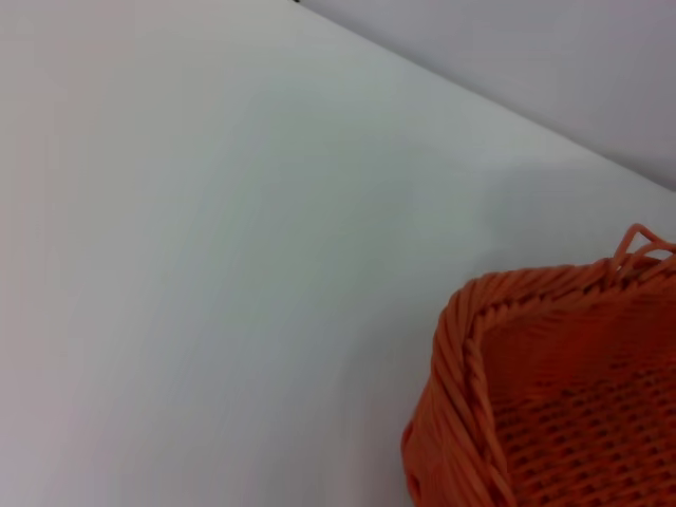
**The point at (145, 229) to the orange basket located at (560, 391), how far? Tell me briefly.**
Close to 202 mm.

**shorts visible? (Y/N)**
N

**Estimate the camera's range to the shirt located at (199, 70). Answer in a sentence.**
This photo doesn't show any shirt.

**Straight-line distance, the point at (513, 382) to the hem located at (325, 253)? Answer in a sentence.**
I don't see the hem anywhere in the frame.

